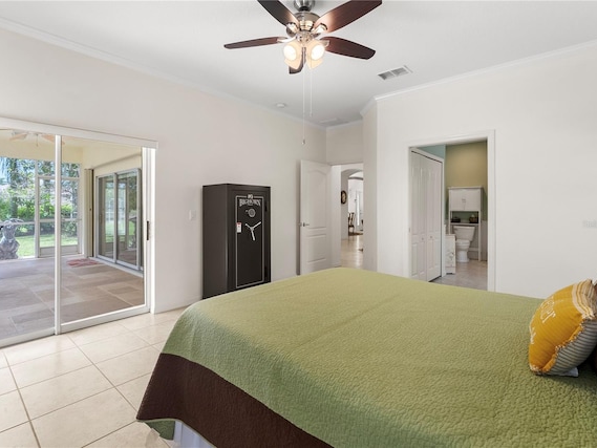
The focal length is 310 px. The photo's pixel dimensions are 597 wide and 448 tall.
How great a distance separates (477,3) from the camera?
2.47 m

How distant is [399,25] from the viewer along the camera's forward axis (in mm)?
2757

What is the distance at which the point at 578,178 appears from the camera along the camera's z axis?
10.4 ft

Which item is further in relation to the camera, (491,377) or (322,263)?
(322,263)

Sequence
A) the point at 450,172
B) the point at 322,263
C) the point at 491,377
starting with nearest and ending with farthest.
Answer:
the point at 491,377 < the point at 322,263 < the point at 450,172

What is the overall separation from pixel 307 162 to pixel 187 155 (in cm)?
221

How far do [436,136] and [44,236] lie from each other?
457cm

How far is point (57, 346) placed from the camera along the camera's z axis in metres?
2.69

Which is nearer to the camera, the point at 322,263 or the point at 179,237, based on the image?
the point at 179,237

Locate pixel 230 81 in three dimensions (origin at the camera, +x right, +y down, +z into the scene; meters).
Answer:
(-0.85, -1.77, 3.81)

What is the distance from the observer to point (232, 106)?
4.33 m

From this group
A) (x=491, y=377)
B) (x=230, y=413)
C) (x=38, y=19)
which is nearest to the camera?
(x=491, y=377)

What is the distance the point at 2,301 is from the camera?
344 centimetres

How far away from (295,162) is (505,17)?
331cm

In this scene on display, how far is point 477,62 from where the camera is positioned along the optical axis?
3451 millimetres

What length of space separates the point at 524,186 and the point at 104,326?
185 inches

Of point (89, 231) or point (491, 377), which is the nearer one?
point (491, 377)

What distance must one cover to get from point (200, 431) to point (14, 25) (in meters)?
3.51

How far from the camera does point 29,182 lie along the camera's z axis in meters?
2.95

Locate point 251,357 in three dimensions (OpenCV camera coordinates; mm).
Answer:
(-189, 528, 1221)

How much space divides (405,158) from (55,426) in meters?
4.30

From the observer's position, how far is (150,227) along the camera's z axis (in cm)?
356

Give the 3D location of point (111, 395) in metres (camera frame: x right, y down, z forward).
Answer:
(-1.26, 1.15, 2.02)
